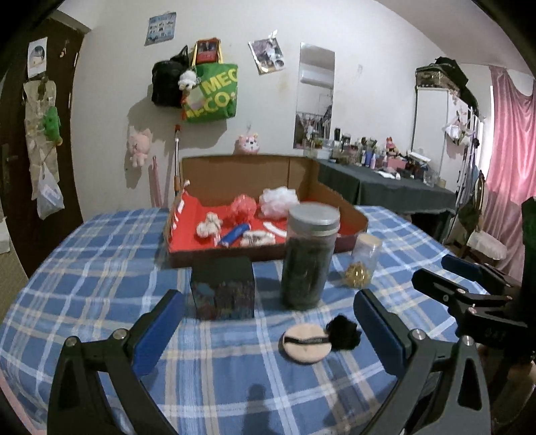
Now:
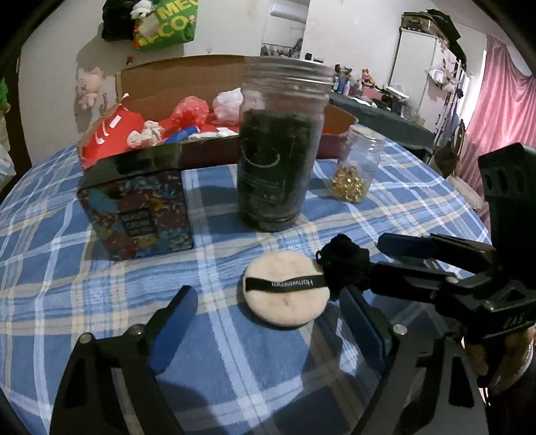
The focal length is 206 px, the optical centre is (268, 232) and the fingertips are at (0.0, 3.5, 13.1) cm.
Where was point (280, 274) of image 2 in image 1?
[304, 335]
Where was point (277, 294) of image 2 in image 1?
[301, 345]
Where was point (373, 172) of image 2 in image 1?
[373, 267]
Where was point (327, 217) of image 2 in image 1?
[337, 301]
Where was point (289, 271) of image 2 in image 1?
[309, 334]
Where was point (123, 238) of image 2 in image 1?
[211, 308]
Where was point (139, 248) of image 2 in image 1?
[220, 314]
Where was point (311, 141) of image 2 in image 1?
[326, 261]
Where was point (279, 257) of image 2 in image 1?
[304, 326]
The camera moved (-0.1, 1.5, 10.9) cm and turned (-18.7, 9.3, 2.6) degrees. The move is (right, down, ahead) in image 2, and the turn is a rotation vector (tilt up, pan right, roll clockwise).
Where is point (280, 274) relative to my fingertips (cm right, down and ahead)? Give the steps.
In image 1: (304, 335)
Lens distortion: too large to triangulate
Depth by eye ≈ 12.4 cm
Right of the camera = (x − centre x) × depth / focal length = (280 − 268) × 12.4 / 206 = 0.7 cm
Down from the camera = (y − centre y) × depth / focal length = (274 − 232) × 12.4 / 206 = 2.5 cm
From the fingertips = (right, down, depth) − fingertips = (0.7, 2.5, 12.4) − (0.0, 3.5, 13.1) = (0.7, -1.0, -0.7) cm
Is that point where the fingertips would close? maybe
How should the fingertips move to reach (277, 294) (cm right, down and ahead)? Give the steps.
In image 1: (301, 345)
Lens distortion: too large to triangulate
Depth by eye ≈ 11.2 cm
Right of the camera = (x − centre x) × depth / focal length = (277 − 268) × 11.2 / 206 = 0.5 cm
Down from the camera = (y − centre y) × depth / focal length = (294 − 232) × 11.2 / 206 = 3.4 cm
From the fingertips = (right, down, depth) − fingertips = (0.5, 3.4, 11.2) − (0.0, 3.5, 13.1) = (0.5, -0.1, -1.9) cm
Is that point where the fingertips would close? yes
